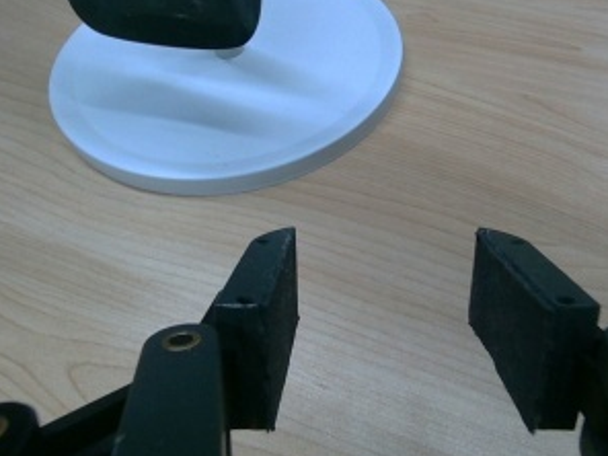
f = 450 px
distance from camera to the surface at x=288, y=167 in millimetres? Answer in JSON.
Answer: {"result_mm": 221}
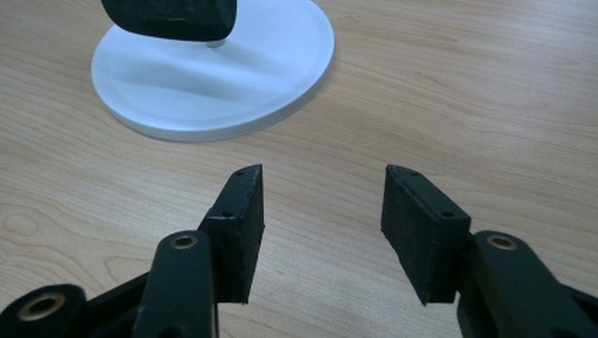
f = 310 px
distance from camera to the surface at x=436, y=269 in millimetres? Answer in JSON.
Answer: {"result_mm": 74}
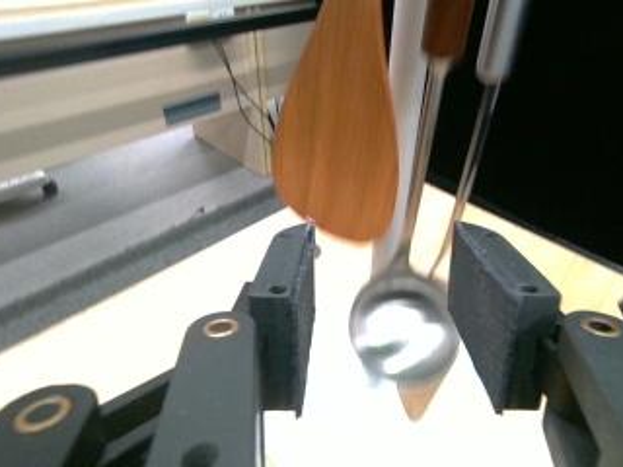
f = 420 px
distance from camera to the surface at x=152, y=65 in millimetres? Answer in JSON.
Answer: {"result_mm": 1309}
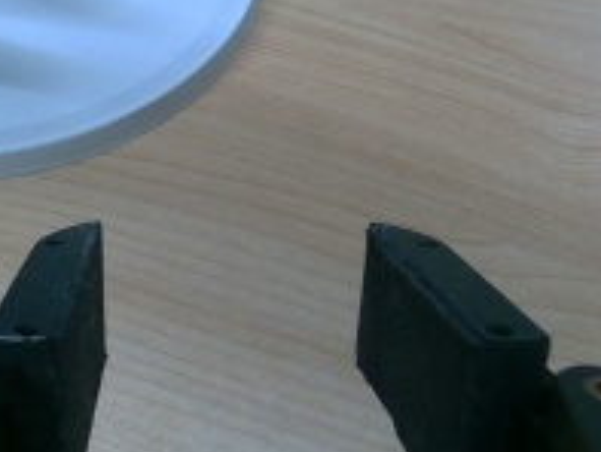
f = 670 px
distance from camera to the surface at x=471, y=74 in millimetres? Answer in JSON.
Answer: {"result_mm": 252}
